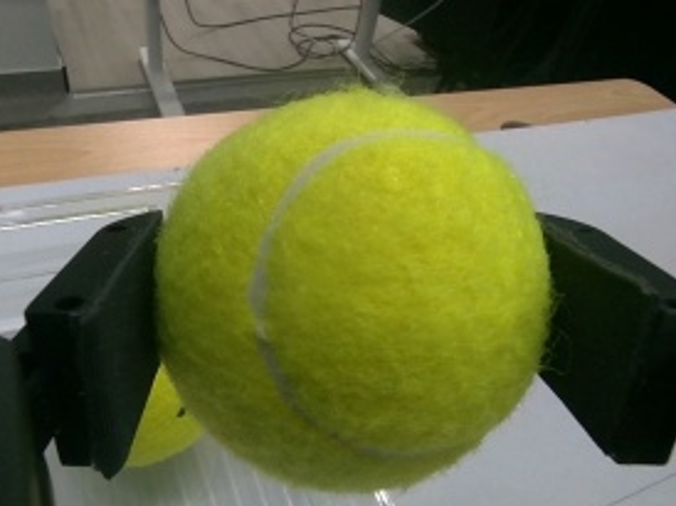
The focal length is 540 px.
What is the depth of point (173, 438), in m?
0.201
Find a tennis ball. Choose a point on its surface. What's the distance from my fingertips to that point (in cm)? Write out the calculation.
Where the fingertips would meet: at (331, 273), depth ≈ 10.8 cm
Tennis ball: at (354, 260), depth ≈ 7.9 cm
Forward = object depth − fingertip depth = 7.9 − 10.8 = -2.9 cm
Right of the fingertips ≈ 0.2 cm
Down from the fingertips ≈ -0.1 cm
Straight-line distance = √(forward² + right² + down²) = √((-2.9)² + 0.2² + (-0.1)²) = 2.9 cm
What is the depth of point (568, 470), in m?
0.262
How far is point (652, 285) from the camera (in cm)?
8.0
